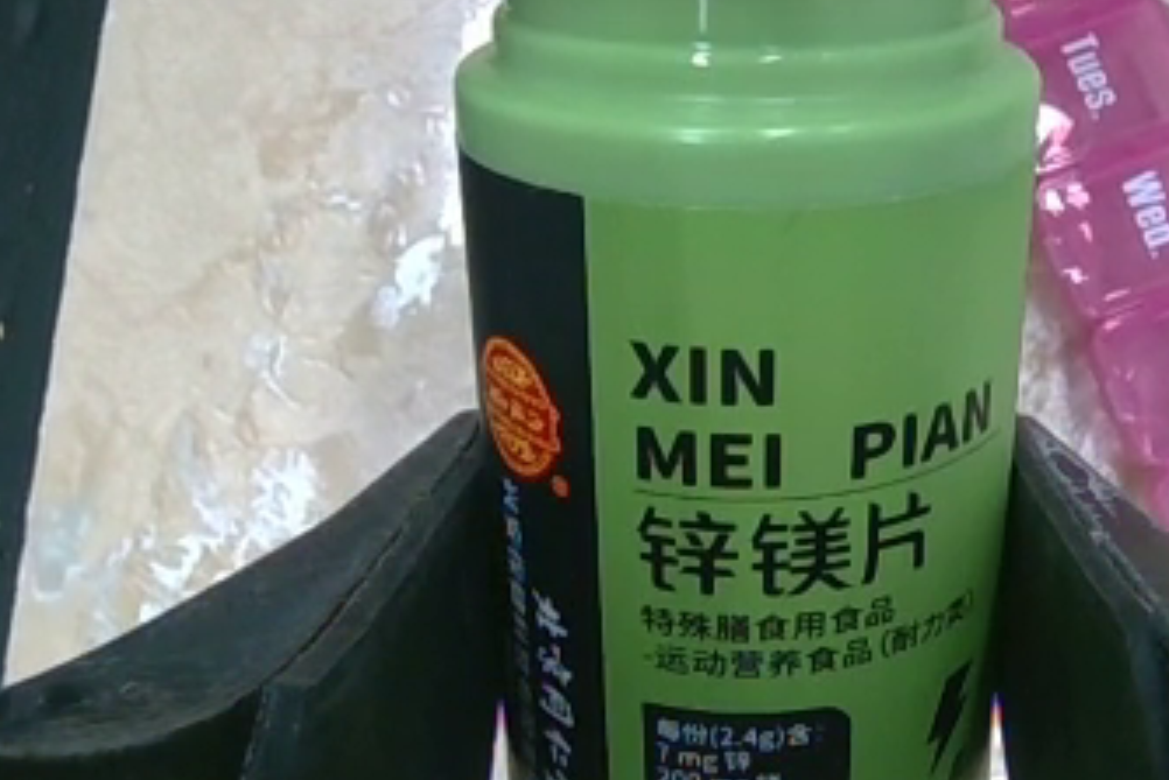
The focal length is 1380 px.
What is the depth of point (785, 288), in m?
0.099
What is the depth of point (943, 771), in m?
0.123
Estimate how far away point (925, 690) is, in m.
0.118
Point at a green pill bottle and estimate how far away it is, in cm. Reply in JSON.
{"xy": [750, 120], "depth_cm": 9.5}
